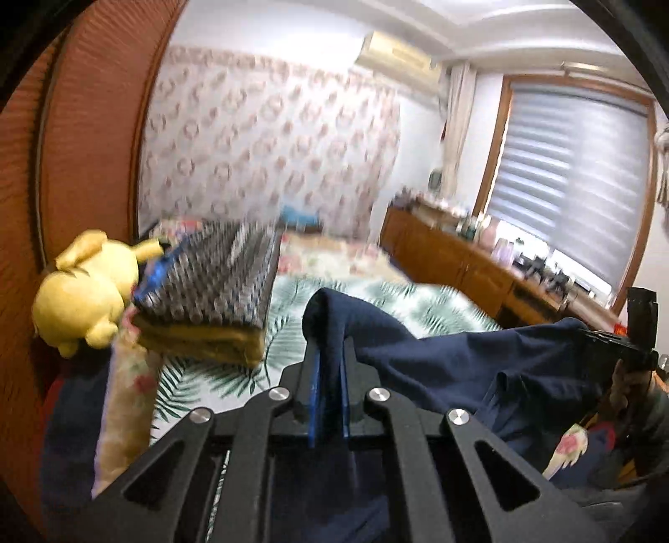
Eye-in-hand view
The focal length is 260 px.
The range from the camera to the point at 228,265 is 359 millimeters.
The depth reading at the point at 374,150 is 2133 millimeters.
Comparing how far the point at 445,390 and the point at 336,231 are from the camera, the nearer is the point at 445,390.
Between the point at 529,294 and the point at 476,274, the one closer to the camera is the point at 529,294.
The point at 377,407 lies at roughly 70 millimeters from the camera.
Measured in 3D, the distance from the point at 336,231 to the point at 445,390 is 2315 millimeters.
